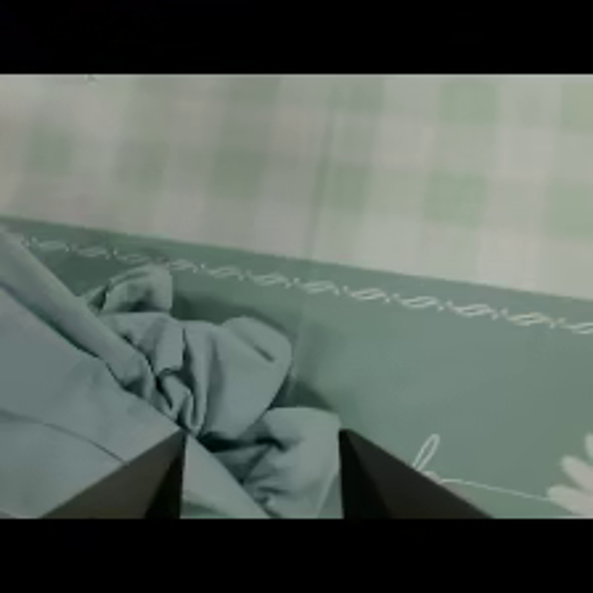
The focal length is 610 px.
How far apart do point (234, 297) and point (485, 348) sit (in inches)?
6.96

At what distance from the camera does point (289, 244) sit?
17.58 inches

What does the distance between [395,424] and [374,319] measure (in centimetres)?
7.4

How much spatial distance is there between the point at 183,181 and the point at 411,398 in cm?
23.6

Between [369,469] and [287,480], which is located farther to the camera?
[287,480]

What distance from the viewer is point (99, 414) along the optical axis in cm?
37.2

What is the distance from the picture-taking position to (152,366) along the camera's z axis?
15.59 inches

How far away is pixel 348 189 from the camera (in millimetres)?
448

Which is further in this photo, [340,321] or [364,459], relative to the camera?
[340,321]

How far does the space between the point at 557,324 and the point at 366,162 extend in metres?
0.174

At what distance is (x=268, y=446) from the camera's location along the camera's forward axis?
39.8 cm

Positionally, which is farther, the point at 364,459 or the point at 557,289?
the point at 557,289

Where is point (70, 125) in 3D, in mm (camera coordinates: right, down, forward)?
(-152, -165, 493)

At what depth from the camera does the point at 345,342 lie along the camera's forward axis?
42.3 centimetres

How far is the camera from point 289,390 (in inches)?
16.51

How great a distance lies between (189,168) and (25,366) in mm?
198

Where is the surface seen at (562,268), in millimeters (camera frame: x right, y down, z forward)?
(202, -40, 403)

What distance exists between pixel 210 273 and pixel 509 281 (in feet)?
0.685

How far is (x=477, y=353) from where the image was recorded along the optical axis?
1.316 feet

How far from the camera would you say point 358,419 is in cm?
40.9

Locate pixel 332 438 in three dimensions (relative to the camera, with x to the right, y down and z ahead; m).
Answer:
(0.048, 0.070, 0.393)
